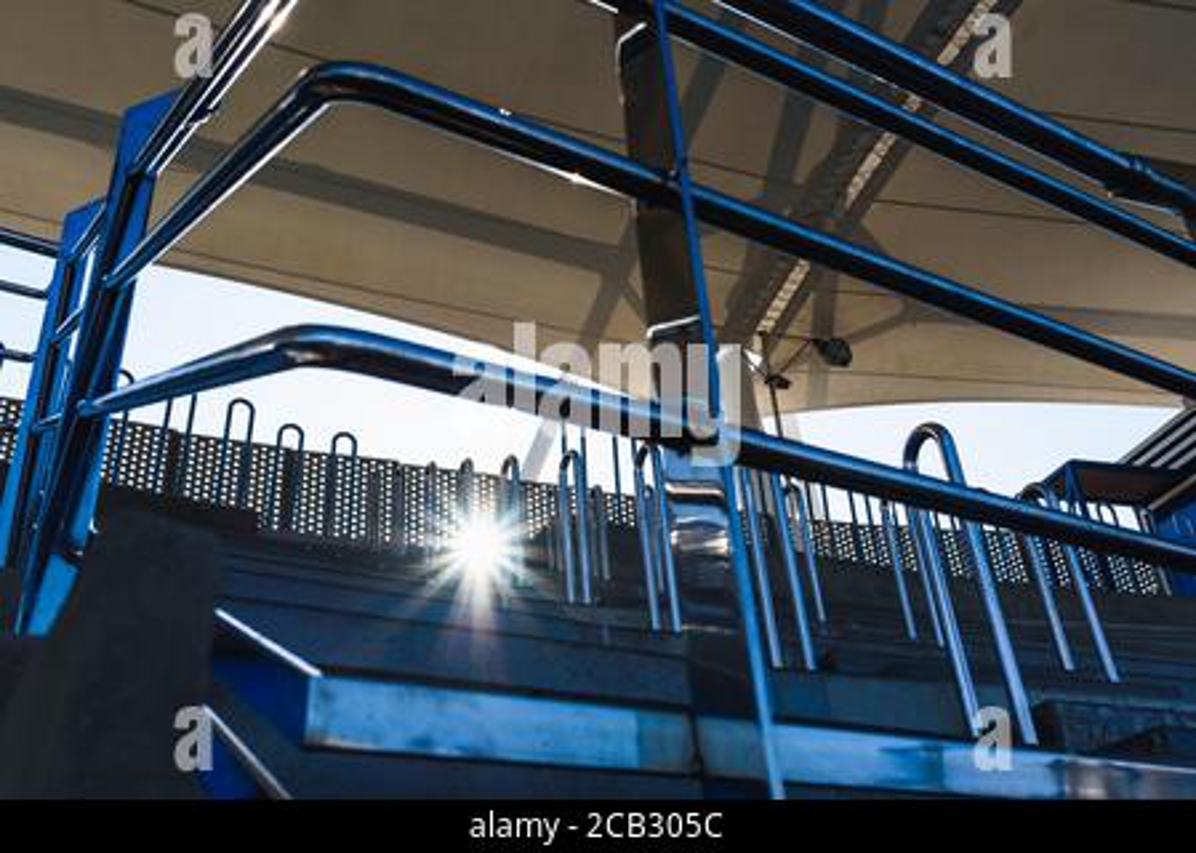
**Before I go further, how long is the railing upright post at (89,382)? Tell me briefly.**
I make the railing upright post at (89,382) about 1.19m.

**The railing upright post at (89,382): how wide? Tell me briefly.**
Just about 0.08m.

**So how far away from us is the railing upright post at (89,382) in this picture? Tell me briefly.**
It's about 3.27m away.

